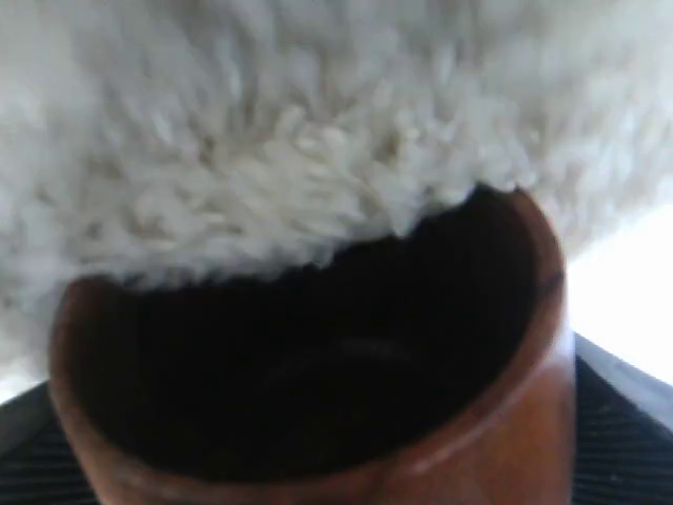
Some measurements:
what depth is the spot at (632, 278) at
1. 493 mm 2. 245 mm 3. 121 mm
1

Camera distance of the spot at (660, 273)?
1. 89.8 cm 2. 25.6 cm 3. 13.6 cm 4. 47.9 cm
4

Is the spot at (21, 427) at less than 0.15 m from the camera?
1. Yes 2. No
1

